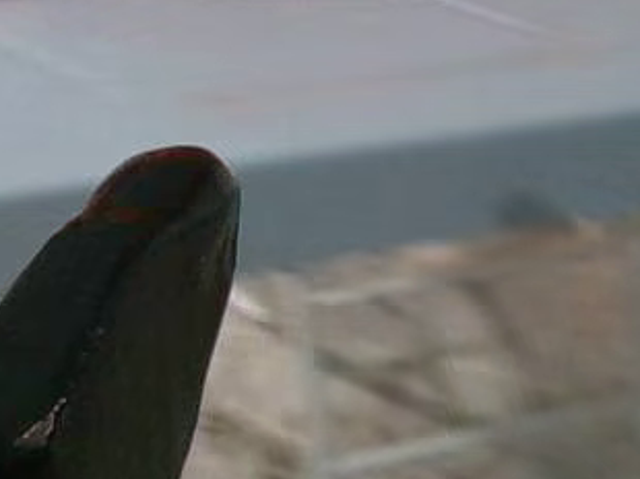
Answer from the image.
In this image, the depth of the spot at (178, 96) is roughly 238 millimeters.
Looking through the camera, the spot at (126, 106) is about 236 millimeters away.
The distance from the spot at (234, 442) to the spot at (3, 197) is 821 millimeters.
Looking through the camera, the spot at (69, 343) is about 67 millimeters away.
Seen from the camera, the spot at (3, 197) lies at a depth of 211 millimeters.
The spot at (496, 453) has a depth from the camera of 936 millimeters.
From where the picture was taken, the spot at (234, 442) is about 997 millimeters away.
